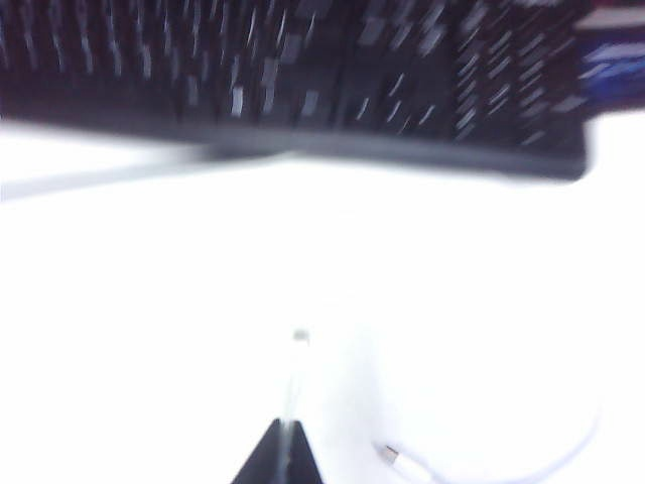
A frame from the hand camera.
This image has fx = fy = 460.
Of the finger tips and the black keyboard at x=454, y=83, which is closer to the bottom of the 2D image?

The finger tips are nearer the bottom of the 2D image than the black keyboard at x=454, y=83.

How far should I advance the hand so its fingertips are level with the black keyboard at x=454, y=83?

The black keyboard is 22.5 centimetres ahead.

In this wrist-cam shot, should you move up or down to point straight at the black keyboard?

It has to go up to point at the black keyboard.

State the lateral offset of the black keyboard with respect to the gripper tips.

I'd say 8.1 centimetres right.

